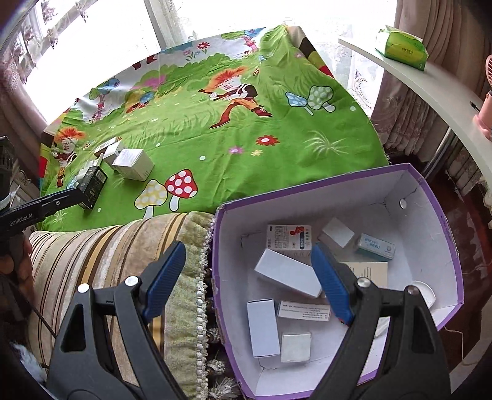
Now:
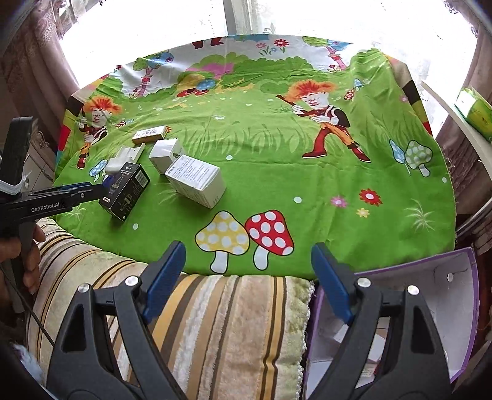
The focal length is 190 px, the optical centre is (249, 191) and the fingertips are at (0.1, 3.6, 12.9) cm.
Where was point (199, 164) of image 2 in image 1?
[132, 151]
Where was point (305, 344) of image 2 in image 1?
[204, 260]
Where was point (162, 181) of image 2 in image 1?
[115, 174]
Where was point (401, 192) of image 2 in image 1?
[301, 130]
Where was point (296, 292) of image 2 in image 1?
[195, 219]
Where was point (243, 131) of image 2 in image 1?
[169, 124]
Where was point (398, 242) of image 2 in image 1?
[298, 169]
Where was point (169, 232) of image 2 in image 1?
[119, 205]
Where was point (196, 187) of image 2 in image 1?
[129, 165]
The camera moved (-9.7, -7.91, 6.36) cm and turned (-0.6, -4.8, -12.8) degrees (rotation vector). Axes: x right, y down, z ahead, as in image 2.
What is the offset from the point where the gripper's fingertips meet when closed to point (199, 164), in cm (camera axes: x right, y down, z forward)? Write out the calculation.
Same point in image 1: (132, 151)
Lens distortion: too large to triangulate
Estimated depth ~ 23.1 cm
Right of the camera ~ -6.2 cm
Down from the camera ~ -3.4 cm
From the fingertips = (right, down, depth) - fingertips = (-6.2, -3.4, 23.1) - (0.1, 3.6, 12.9) = (-6.3, -7.0, 10.2) cm
If I closed now, would that point be between the fingertips? no
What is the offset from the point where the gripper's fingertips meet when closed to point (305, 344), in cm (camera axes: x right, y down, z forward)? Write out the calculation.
Same point in image 1: (204, 260)
Lens distortion: too large to triangulate
Estimated depth ~ 12.3 cm
Right of the camera ~ 5.0 cm
Down from the camera ~ 13.8 cm
From the fingertips = (right, down, depth) - fingertips = (5.0, 13.8, 12.3) - (0.1, 3.6, 12.9) = (4.9, 10.2, -0.6) cm
If I closed now, would that point be between the fingertips? no
